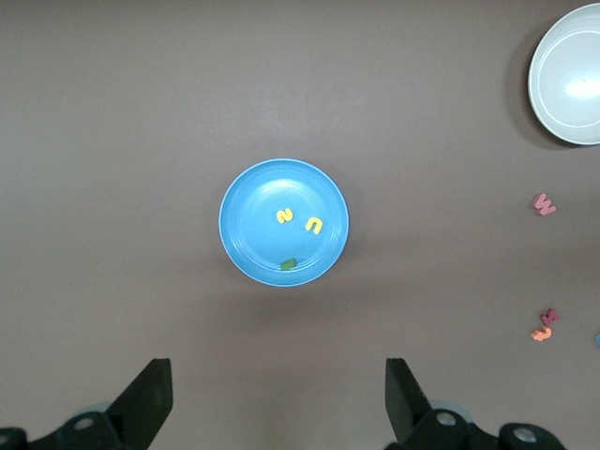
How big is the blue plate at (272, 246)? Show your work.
Actual size ≈ 19.6 cm
Opposite edges: (219, 222), (348, 222)
Size in the image = 348 - 219 = 129 px
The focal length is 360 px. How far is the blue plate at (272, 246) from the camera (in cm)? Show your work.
Distance = focal length × actual size / size in the image = 360 × 19.6 / 129 = 54.7 cm
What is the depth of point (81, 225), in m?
0.572
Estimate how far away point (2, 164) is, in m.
0.555
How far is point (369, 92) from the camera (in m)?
0.550
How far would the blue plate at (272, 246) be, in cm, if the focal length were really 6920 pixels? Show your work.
Distance = focal length × actual size / size in the image = 6920 × 19.6 / 129 = 1051.4 cm
